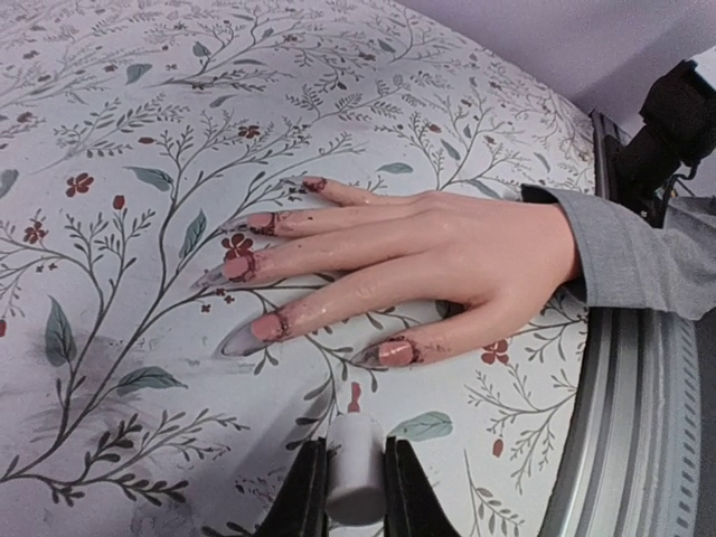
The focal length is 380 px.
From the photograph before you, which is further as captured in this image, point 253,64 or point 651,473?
point 253,64

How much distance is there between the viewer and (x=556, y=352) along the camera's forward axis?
7.31 inches

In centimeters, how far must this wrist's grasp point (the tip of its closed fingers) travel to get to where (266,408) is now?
5.0

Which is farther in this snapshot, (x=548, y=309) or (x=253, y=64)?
(x=253, y=64)

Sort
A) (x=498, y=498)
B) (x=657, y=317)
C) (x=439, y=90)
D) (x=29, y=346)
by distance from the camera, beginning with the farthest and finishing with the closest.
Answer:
(x=439, y=90) → (x=657, y=317) → (x=498, y=498) → (x=29, y=346)

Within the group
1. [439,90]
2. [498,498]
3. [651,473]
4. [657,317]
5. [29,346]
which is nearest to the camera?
[29,346]

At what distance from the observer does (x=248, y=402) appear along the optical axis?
0.131 m

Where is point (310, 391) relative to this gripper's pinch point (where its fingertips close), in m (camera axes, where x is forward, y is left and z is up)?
(0.047, 0.017, 0.003)

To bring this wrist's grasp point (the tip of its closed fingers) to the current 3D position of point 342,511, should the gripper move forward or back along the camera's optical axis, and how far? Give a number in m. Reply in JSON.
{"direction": "back", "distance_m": 0.021}

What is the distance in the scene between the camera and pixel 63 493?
0.088m

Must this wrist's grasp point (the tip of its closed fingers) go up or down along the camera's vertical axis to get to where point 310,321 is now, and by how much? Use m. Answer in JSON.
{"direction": "up", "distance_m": 0.031}

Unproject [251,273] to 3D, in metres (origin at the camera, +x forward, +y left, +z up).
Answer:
(0.146, 0.041, -0.004)

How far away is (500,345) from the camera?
0.178 meters

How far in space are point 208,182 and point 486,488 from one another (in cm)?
19.4

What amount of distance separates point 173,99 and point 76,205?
104 millimetres

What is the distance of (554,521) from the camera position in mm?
129

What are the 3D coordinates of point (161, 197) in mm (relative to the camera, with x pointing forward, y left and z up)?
(171, 95, 33)

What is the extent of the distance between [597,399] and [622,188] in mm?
270

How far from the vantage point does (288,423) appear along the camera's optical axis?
130mm

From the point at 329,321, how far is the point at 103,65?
26.4cm

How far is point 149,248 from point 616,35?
2.112 feet

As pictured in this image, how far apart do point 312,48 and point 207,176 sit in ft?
0.649

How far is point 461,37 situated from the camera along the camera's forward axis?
476 mm

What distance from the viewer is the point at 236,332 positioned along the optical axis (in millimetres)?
145

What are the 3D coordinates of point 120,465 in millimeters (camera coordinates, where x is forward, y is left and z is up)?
(102, 81, -70)

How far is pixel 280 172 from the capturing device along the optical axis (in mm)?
203

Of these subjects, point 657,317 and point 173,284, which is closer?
point 173,284
